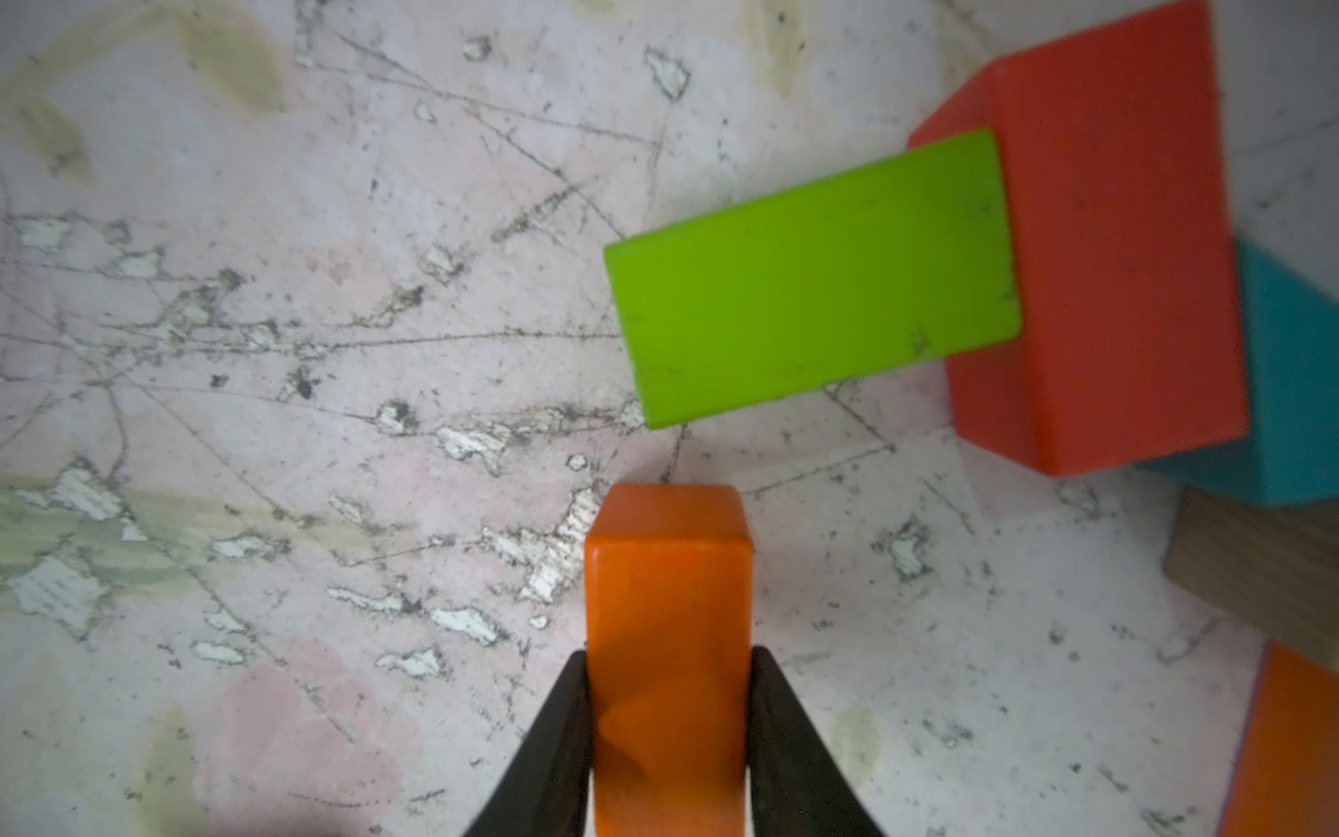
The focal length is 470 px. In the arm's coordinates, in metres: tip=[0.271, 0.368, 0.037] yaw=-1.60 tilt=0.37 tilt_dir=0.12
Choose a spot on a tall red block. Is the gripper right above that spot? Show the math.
Tall red block: pixel (1100, 238)
Spot straight below the gripper: (666, 679)
Gap right in the image ≈ 0.064 m
Gap up in the image ≈ 0.077 m
Image right, in the arm's axes = (cos(yaw), sin(yaw)) = (cos(-1.60), sin(-1.60)) = (-0.029, -1.000)
Image up, in the arm's axes = (-sin(yaw), cos(yaw)) = (1.000, -0.029)
Move = gap right × image right + gap up × image up = 0.064 × (-0.029, -1.000) + 0.077 × (1.000, -0.029) = (0.075, -0.066) m
New position = tip + move = (0.271, 0.368) + (0.075, -0.066) = (0.346, 0.302) m
Length of the move = √(0.075² + (-0.066)²) = 0.100 m
Lined up (within 0.02 m)? 0.100 ≥ 0.02, so no
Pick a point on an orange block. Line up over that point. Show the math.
Orange block: pixel (667, 573)
Spot straight below the gripper: (666, 679)
Gap right in the image ≈ 0.001 m
Gap up in the image ≈ 0.026 m
Image right, in the arm's axes = (cos(yaw), sin(yaw)) = (cos(-1.60), sin(-1.60)) = (-0.029, -1.000)
Image up, in the arm's axes = (-sin(yaw), cos(yaw)) = (1.000, -0.029)
Move = gap right × image right + gap up × image up = 0.001 × (-0.029, -1.000) + 0.026 × (1.000, -0.029) = (0.026, -0.002) m
New position = tip + move = (0.271, 0.368) + (0.026, -0.002) = (0.297, 0.366) m
Length of the move = √(0.026² + (-0.002)²) = 0.026 m
Lined up before the move (within 0.02 m)? 0.026 ≥ 0.02, so no
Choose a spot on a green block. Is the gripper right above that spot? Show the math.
Green block: pixel (810, 284)
Spot straight below the gripper: (666, 679)
Gap right in the image ≈ 0.023 m
Gap up in the image ≈ 0.072 m
Image right, in the arm's axes = (cos(yaw), sin(yaw)) = (cos(-1.60), sin(-1.60)) = (-0.029, -1.000)
Image up, in the arm's axes = (-sin(yaw), cos(yaw)) = (1.000, -0.029)
Move = gap right × image right + gap up × image up = 0.023 × (-0.029, -1.000) + 0.072 × (1.000, -0.029) = (0.071, -0.025) m
New position = tip + move = (0.271, 0.368) + (0.071, -0.025) = (0.342, 0.343) m
Length of the move = √(0.071² + (-0.025)²) = 0.075 m
Lined up (within 0.02 m)? 0.075 ≥ 0.02, so no
